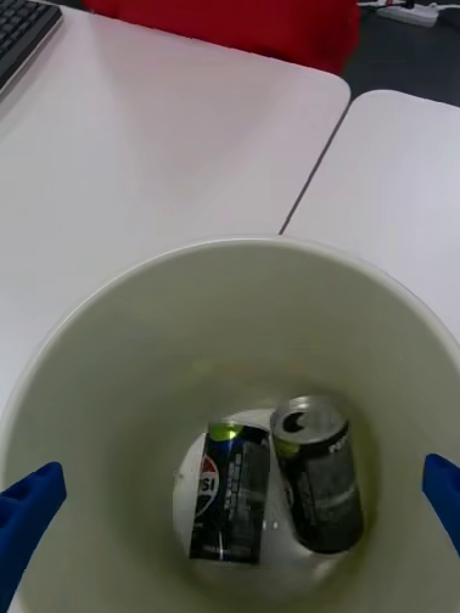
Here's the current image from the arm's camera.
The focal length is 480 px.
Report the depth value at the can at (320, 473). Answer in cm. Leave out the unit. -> 27.5
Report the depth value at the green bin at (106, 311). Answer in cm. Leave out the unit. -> 24.0
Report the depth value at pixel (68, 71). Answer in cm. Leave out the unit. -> 67.3
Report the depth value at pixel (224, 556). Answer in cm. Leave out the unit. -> 31.2
